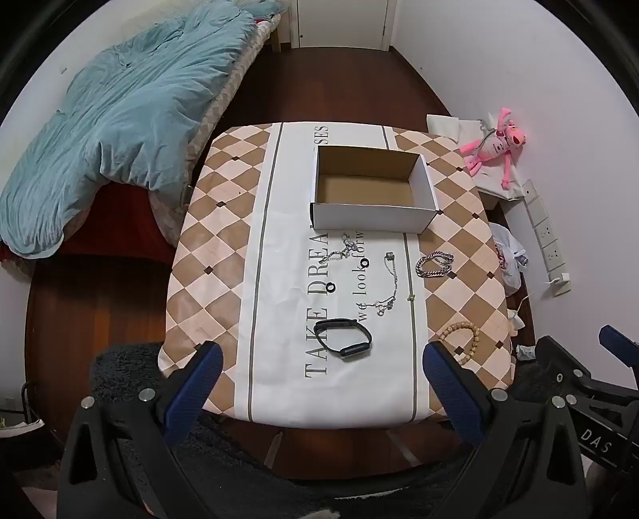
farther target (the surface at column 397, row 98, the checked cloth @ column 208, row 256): The surface at column 397, row 98
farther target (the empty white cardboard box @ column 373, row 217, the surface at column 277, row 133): The surface at column 277, row 133
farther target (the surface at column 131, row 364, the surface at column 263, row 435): The surface at column 263, row 435
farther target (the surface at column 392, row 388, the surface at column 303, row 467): The surface at column 303, row 467
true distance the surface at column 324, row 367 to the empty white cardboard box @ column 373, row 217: 21.8cm
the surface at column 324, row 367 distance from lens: 30.9cm
